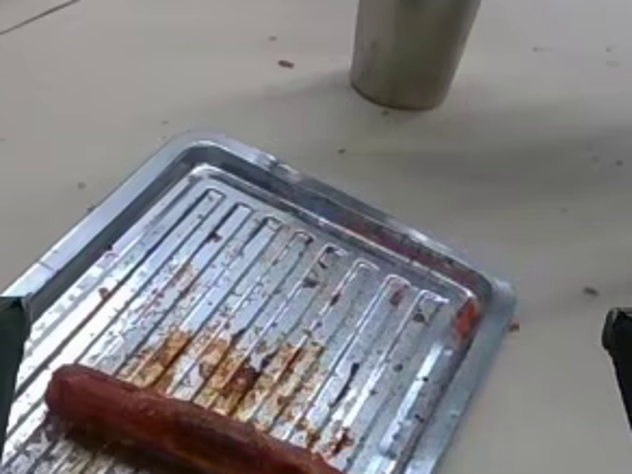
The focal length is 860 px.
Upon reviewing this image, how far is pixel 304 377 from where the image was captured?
0.880ft

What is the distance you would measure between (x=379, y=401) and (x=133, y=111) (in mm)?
180

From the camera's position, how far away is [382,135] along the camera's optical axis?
0.382 m

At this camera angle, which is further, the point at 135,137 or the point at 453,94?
the point at 453,94

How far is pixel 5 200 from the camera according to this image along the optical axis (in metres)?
0.313

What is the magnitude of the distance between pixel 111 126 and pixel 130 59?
57 millimetres

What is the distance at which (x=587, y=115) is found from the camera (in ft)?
1.362

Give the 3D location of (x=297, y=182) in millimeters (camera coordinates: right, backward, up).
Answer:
(-9, -330, 20)

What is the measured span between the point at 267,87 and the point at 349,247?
116mm

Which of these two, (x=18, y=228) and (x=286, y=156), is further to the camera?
(x=286, y=156)

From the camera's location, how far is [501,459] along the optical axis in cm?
25.7

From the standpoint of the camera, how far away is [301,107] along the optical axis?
0.391m

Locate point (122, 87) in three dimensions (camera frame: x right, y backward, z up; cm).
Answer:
(-8.9, -38.3, 6.7)

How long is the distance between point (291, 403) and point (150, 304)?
0.060 metres

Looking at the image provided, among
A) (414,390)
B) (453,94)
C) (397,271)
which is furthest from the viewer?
(453,94)

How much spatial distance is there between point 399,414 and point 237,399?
0.164 ft

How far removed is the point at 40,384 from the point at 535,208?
20.9cm

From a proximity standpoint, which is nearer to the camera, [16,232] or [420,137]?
[16,232]

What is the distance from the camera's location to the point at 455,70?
402 mm

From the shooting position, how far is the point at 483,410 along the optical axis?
27.1cm

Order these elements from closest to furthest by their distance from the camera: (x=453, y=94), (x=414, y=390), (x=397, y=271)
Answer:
1. (x=414, y=390)
2. (x=397, y=271)
3. (x=453, y=94)

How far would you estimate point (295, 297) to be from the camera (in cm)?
29.4

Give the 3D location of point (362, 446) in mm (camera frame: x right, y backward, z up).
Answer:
(13, -250, -62)
